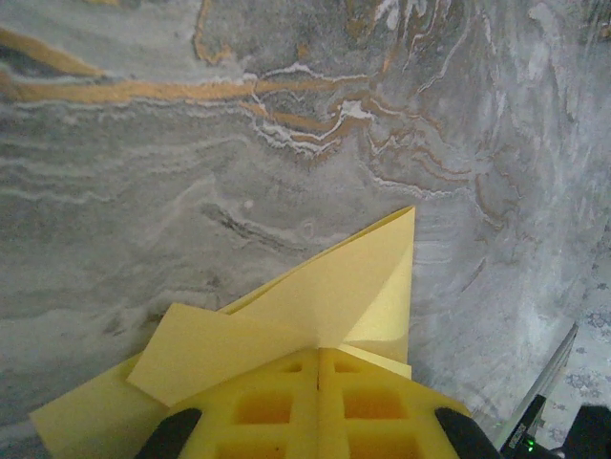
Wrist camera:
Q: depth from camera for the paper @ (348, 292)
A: Roughly 0.09 meters.
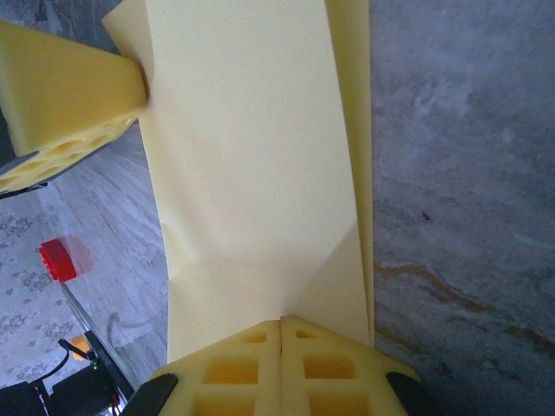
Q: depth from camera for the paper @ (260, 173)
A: Roughly 0.08 meters.
